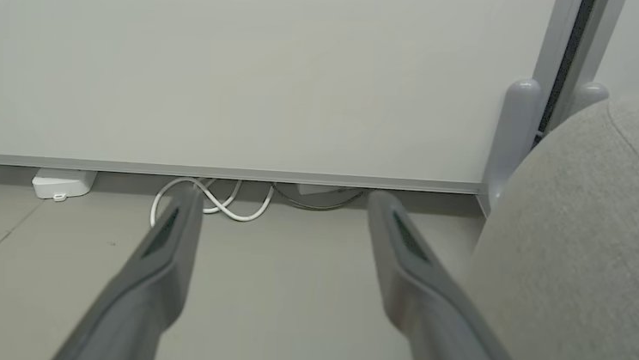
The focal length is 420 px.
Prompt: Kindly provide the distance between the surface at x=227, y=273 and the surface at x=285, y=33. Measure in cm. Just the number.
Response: 33.5

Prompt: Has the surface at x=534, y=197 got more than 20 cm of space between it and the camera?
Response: Yes.

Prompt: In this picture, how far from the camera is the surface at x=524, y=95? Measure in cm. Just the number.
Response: 55.2

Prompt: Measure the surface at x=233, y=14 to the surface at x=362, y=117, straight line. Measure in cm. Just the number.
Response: 21.8

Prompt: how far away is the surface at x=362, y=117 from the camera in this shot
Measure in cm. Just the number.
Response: 59.3

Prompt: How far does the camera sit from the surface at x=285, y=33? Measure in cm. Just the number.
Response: 53.3

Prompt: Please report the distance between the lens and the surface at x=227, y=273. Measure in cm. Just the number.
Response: 58.8

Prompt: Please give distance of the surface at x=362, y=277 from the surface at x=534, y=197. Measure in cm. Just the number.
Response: 34.4

